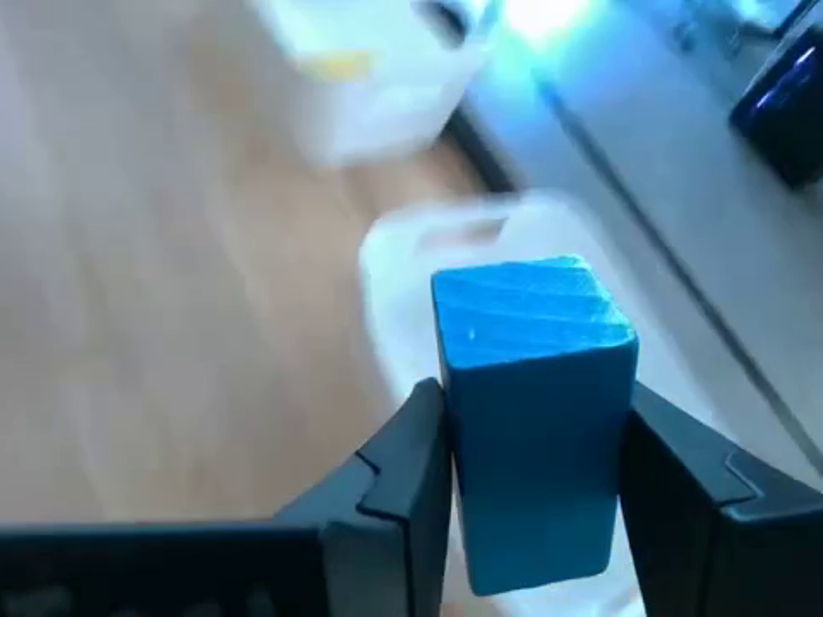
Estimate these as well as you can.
Tell me how wide the blue cube seen at <539, 343> is. Answer: 1.1 in
What's the real length of the blue cube seen at <539, 343>, longest dimension? Answer: 2.4 in
What distance is the blue cube seen at <539, 343> from the camera at? Answer: 3.3 in
